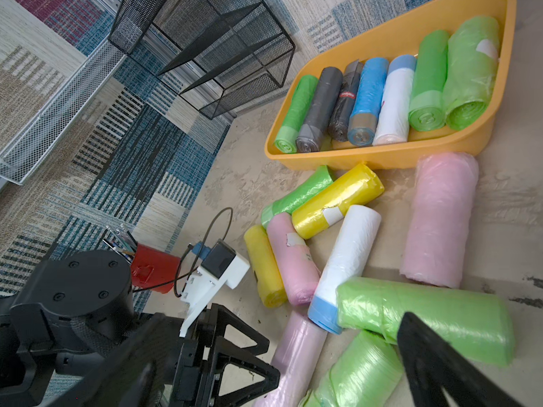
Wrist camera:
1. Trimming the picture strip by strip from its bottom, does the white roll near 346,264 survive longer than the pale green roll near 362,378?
yes
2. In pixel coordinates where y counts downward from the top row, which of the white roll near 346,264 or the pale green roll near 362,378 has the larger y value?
the pale green roll
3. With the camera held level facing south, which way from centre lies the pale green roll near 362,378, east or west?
west
